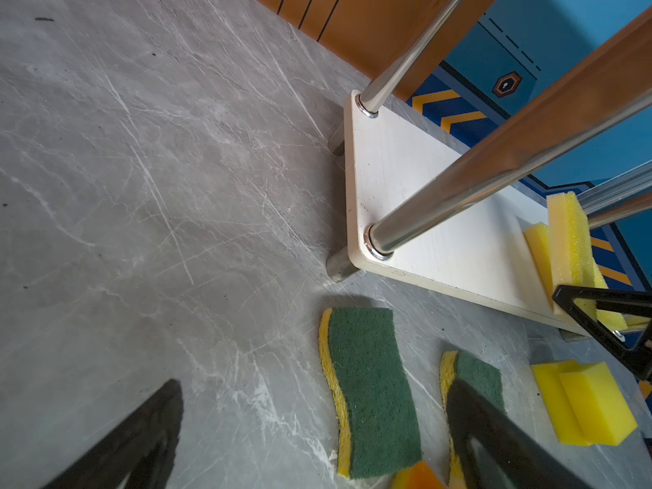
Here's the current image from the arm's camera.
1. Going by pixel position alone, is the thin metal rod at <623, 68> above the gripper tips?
yep
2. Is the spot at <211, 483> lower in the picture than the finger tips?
yep
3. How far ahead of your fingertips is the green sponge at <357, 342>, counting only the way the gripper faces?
10.4 centimetres
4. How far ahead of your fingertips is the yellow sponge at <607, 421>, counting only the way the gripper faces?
12.4 centimetres
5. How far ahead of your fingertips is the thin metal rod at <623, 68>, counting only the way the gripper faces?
6.0 centimetres
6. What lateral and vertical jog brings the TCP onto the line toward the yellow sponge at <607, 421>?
32.8 centimetres to the right; 22.1 centimetres down
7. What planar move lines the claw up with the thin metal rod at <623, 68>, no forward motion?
12.0 centimetres to the right; 9.5 centimetres up
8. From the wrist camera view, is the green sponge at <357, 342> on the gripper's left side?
nope
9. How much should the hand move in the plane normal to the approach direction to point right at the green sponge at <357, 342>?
3.5 centimetres to the right; 8.3 centimetres down
